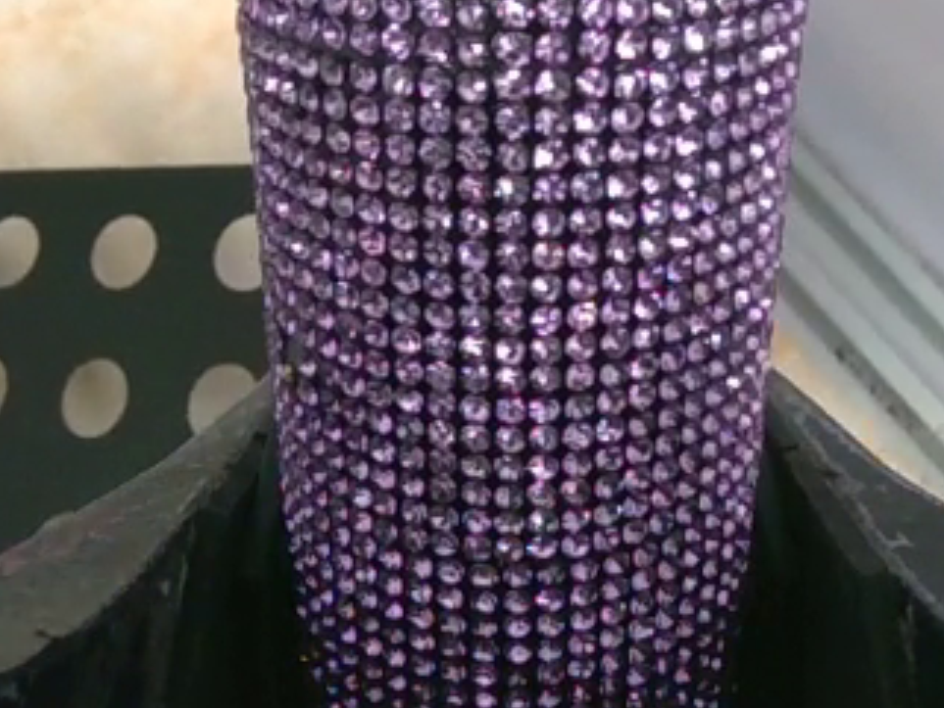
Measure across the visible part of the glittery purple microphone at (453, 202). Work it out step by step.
Physical span ≈ 3.8 cm
Edge pixels: (260, 202), (780, 202)
Span in the image = 780 - 260 = 520 px
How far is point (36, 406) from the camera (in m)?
0.41
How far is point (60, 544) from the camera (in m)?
0.09
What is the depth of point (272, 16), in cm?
8.8
